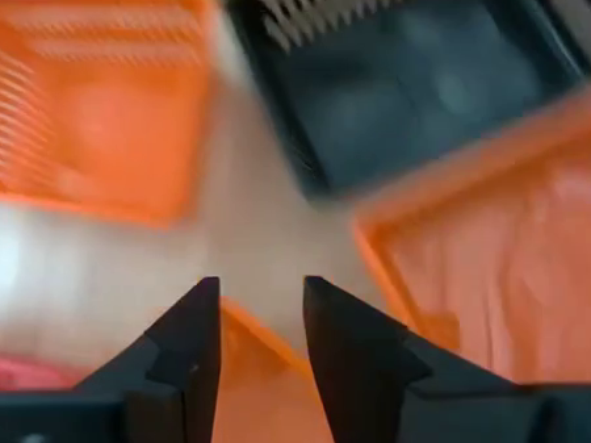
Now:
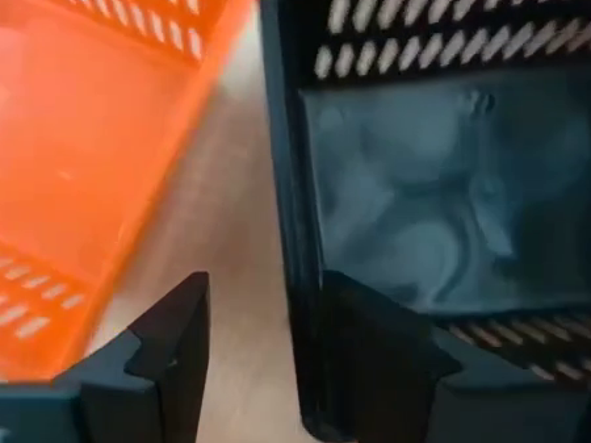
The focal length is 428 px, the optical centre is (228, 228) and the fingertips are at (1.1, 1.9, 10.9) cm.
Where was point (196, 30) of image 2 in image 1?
[192, 48]
